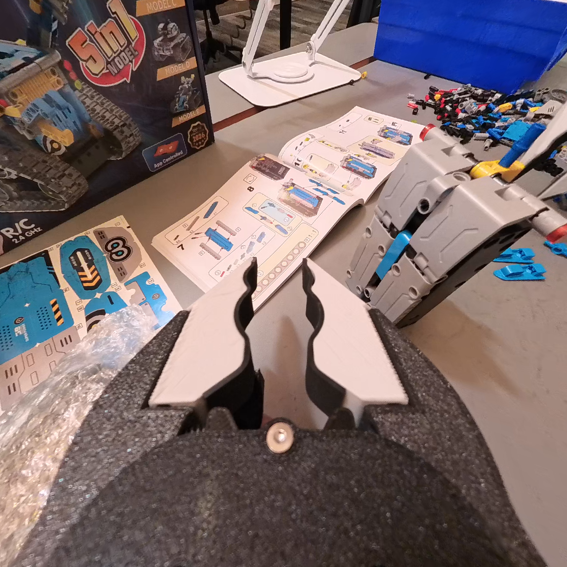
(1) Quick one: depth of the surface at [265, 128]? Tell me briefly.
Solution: Around 34.1cm.
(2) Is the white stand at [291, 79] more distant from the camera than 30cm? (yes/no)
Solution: yes
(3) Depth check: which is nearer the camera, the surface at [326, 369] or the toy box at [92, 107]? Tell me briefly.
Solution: It looks like the surface at [326, 369] is nearer.
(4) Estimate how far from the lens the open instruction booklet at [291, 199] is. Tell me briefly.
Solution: Close to 23.6cm.
